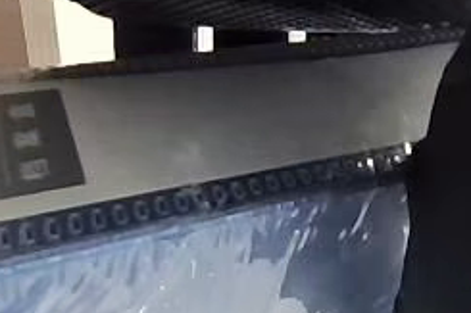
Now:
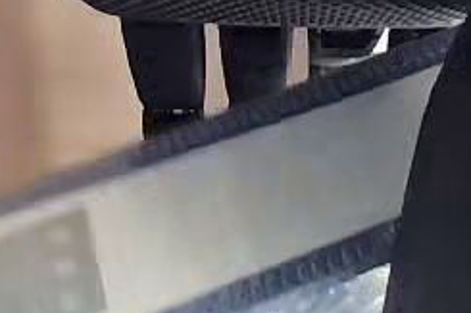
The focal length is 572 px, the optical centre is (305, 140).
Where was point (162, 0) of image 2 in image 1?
on the gripper
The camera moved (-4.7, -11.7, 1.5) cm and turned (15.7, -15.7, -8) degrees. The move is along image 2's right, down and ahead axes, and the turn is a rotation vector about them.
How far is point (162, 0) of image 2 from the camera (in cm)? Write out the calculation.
Match in image 1: it moves with the camera, so can't triangulate
Depth by eye ~ 7.5 cm
